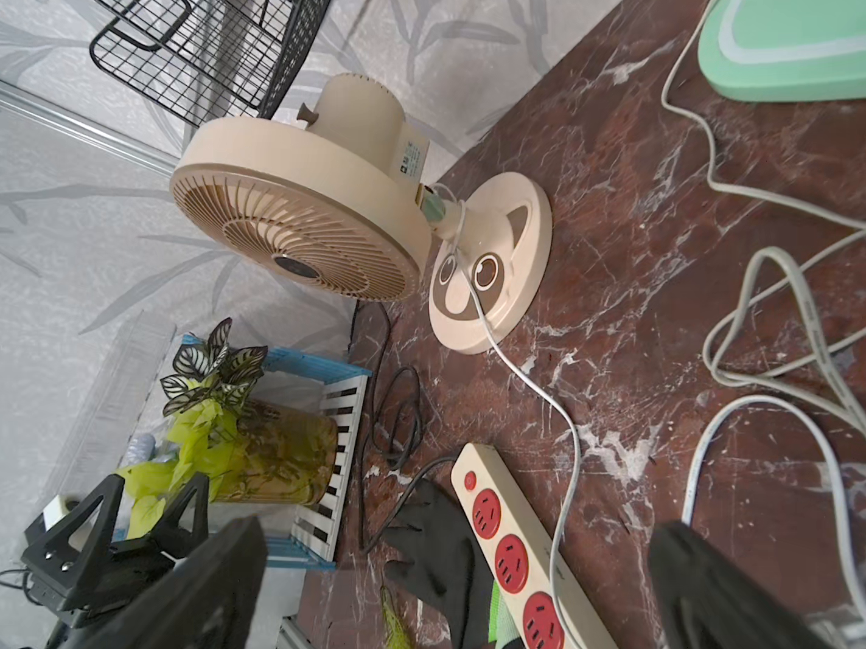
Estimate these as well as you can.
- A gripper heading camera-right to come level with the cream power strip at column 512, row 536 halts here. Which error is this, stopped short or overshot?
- stopped short
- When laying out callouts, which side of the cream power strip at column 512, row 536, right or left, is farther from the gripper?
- right
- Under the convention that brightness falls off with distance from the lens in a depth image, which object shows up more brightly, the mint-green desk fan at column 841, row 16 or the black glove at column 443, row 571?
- the mint-green desk fan
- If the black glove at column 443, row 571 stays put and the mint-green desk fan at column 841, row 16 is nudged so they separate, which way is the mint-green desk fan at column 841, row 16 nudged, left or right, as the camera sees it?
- right
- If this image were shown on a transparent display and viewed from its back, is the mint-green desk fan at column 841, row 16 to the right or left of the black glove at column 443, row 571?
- left
